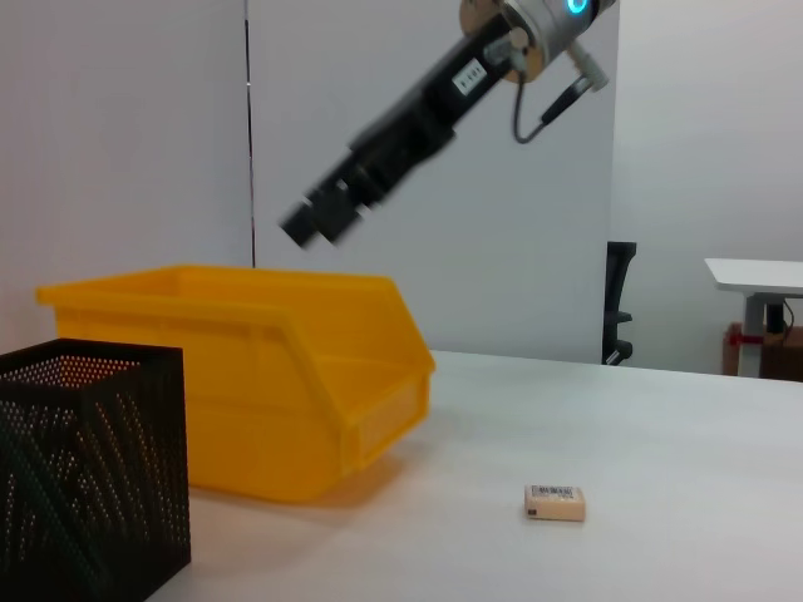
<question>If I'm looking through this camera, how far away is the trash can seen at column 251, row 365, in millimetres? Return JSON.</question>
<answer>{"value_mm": 432}</answer>
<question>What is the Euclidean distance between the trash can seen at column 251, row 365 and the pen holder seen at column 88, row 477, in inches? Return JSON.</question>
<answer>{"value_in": 5.0}</answer>
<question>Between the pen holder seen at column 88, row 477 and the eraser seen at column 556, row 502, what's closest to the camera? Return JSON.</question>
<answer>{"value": "pen holder"}</answer>
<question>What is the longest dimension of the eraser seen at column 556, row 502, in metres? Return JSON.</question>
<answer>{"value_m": 0.033}</answer>
